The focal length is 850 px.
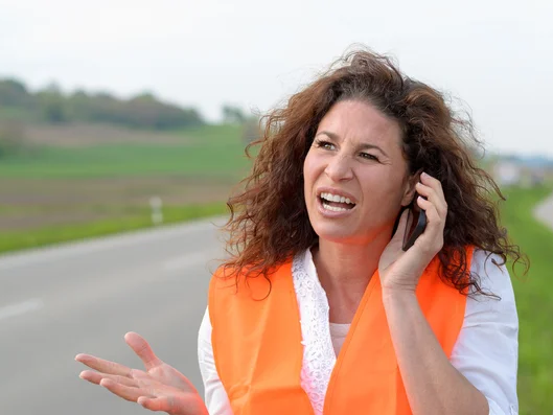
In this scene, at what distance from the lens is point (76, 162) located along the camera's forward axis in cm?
5723

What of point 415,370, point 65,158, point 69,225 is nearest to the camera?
point 415,370

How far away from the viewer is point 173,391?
7.98 feet

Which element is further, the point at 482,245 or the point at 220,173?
the point at 220,173

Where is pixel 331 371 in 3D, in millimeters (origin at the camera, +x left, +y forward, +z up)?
(-152, 2327, -451)

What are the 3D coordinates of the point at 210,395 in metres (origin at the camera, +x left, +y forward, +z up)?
(0.19, 2.49, -0.55)

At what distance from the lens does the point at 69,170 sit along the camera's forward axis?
52.1 meters

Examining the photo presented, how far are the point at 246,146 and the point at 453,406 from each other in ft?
4.57

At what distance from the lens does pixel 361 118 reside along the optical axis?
2528 mm

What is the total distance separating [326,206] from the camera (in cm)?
252

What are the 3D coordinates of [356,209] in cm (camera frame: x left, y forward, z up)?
(-24, 249, -1)

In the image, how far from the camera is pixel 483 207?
274 centimetres

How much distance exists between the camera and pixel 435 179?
2557 millimetres

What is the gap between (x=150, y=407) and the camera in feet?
7.46

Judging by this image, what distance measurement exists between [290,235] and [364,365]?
0.66 meters

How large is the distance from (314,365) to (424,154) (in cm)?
74

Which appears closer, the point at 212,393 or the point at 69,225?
the point at 212,393

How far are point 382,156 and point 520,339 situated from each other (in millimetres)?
6444

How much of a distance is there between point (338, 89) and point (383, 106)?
198 mm

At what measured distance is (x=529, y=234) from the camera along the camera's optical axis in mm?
27709

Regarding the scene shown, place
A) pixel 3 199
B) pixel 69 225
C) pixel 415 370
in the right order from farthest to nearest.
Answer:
pixel 3 199 → pixel 69 225 → pixel 415 370

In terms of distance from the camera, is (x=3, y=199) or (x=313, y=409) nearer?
(x=313, y=409)

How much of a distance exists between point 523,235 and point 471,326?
25069 mm
